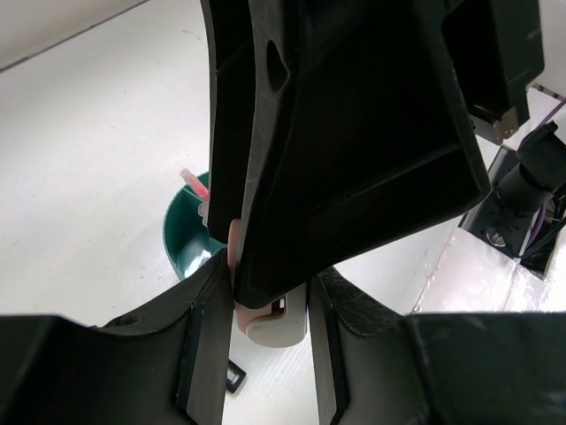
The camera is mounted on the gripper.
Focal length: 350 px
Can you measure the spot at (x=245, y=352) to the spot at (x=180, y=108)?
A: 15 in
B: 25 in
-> A: 15 in
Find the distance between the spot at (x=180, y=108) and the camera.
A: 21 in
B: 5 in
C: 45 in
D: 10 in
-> A: 21 in
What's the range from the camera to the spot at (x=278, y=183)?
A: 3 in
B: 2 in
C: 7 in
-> A: 3 in
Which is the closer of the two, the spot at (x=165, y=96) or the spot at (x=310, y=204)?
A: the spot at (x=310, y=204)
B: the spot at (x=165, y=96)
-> A: the spot at (x=310, y=204)
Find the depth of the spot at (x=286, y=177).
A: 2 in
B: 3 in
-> B: 3 in
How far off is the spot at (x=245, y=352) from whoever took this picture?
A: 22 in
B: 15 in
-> B: 15 in
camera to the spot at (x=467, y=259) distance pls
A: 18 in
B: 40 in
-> A: 18 in
